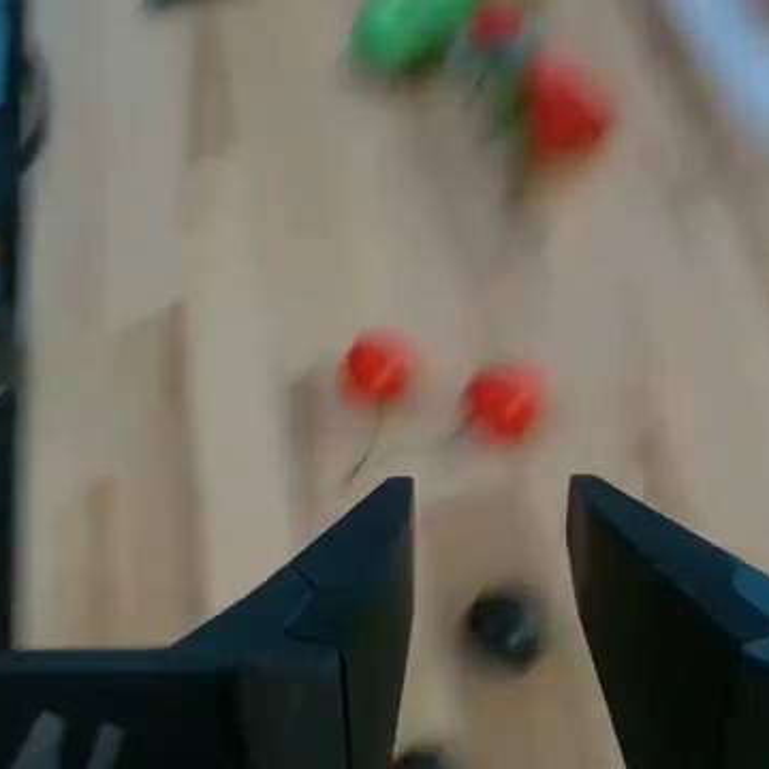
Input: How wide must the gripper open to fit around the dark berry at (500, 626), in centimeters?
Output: 2.2
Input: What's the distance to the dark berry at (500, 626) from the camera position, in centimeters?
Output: 20.5
